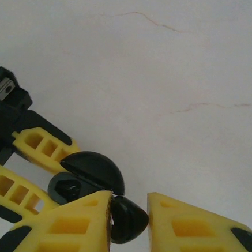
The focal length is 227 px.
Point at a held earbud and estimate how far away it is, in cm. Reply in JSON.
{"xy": [127, 219], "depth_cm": 9.2}
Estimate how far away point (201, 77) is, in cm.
26.6
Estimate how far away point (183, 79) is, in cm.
26.9
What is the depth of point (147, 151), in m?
0.249
